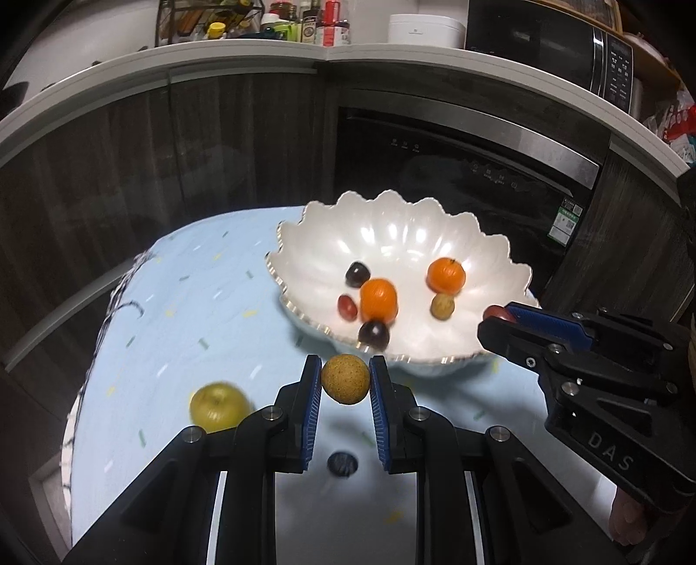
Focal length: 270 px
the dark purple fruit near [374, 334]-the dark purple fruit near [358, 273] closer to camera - the dark purple fruit near [374, 334]
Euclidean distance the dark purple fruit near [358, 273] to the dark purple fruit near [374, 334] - 3.4 in
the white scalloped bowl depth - 14.2 in
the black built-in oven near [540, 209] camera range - 14.6 in
